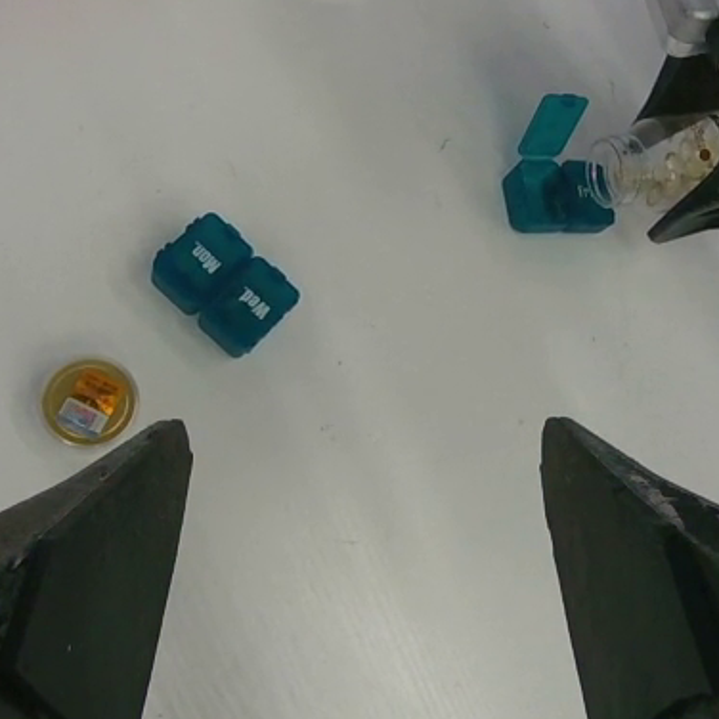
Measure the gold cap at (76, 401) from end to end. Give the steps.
True span ≈ 3.6 cm
Endpoints: (43, 401), (136, 401)
Span in pixels = 136 − 43 = 93 px
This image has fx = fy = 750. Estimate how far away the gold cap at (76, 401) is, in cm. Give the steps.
Depth = focal length × true span / span in pixels = 750 × 3.6 / 93 = 29.0 cm
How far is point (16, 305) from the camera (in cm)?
31.7
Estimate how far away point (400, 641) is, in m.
0.332
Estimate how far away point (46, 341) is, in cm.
31.7
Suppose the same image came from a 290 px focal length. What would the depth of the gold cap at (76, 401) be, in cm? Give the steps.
Depth = focal length × true span / span in pixels = 290 × 3.6 / 93 = 11.2 cm
